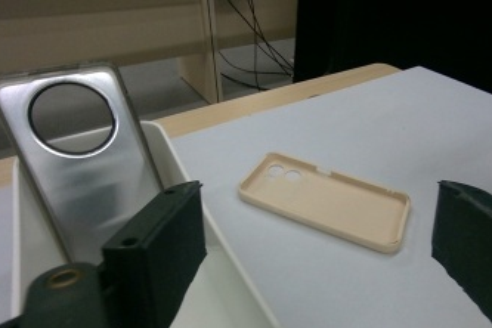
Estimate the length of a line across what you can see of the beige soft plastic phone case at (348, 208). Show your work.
True size ≈ 16.8 cm
Opposite edges: (248, 176), (403, 226)
Size in pixels = √((403 - 248)² + (226 - 176)²) = 163 px
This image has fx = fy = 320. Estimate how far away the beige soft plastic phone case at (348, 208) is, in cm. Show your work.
Distance from the camera = focal length · true size / size in pixels = 320 · 16.8 / 163 = 33.0 cm
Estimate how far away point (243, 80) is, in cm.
209.3
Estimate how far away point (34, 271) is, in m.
0.17
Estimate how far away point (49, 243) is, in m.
0.21
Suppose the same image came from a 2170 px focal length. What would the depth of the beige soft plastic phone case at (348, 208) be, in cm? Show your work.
Distance from the camera = focal length · true size / size in pixels = 2170 · 16.8 / 163 = 223.7 cm
